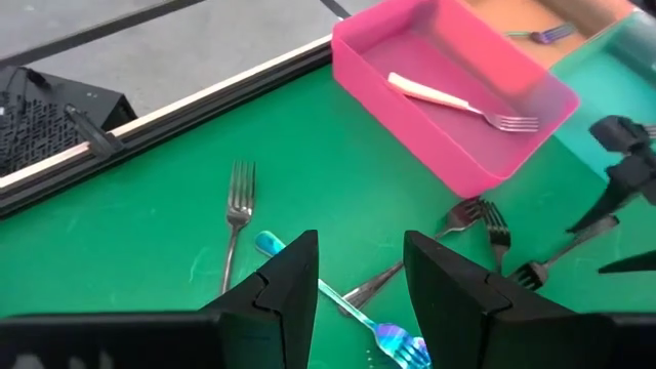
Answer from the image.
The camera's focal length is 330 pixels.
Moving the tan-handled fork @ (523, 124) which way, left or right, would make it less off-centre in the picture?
left
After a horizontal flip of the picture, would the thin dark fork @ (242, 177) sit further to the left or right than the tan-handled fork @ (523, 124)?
right
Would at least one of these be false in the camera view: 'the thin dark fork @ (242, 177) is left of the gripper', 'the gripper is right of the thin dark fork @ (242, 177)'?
no
